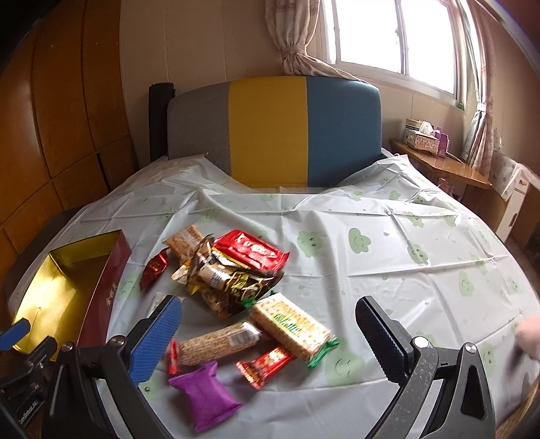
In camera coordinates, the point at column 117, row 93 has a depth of 0.895 metres.
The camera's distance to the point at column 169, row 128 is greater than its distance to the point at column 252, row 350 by 0.711 metres.
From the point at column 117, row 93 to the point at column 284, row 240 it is 1.576 metres.
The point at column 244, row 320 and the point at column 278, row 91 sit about 0.946 metres from each other.
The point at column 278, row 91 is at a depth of 0.788 metres.
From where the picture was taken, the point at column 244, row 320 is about 0.237 metres away.
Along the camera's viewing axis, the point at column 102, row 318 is 0.202 metres out.
